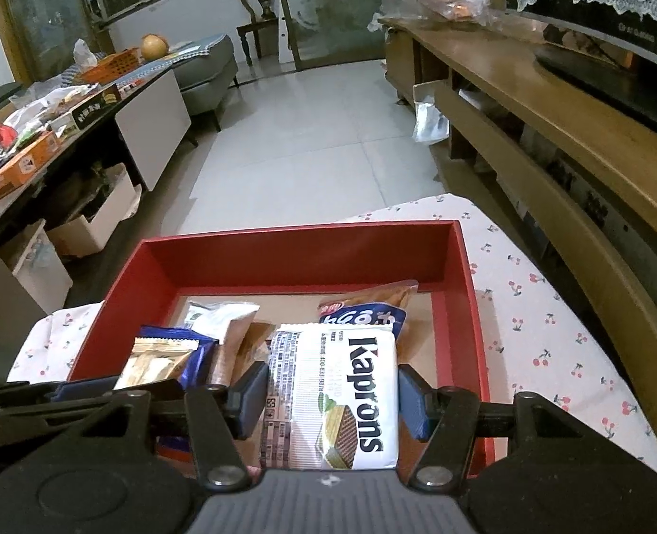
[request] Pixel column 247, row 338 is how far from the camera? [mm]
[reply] Somewhere near 290 mm.
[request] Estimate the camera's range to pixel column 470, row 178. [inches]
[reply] The camera is 26.9 in from pixel column 470, row 178.
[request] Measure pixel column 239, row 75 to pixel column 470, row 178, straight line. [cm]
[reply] Roughly 241.3 cm in a straight line.
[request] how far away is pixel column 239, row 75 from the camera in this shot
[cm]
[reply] I'd say 244.0 cm.
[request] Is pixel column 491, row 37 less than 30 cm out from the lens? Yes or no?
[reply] No.
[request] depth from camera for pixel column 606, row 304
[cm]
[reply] 24.4 cm or so.
